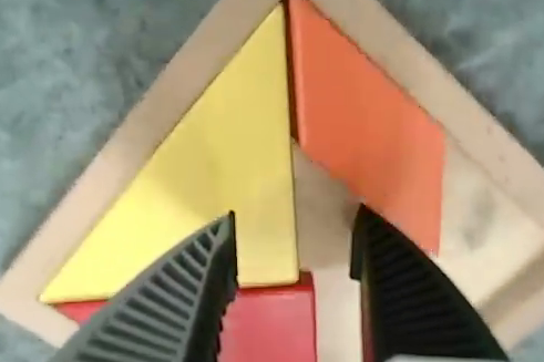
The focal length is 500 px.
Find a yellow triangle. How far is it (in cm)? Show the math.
Position in the image: (206, 184)
Edge pixels: (156, 150), (296, 263)
Size in the image = √((296 − 156)² + (263 − 150)²) = 180 px
True size ≈ 4.4 cm
Distance from the camera = focal length × true size ÷ size in the image = 500 × 4.4 ÷ 180 = 12.2 cm
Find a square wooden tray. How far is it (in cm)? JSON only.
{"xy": [494, 151], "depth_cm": 11.8}
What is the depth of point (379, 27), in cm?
10.7
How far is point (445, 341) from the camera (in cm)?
8.4
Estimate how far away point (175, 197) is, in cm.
11.9
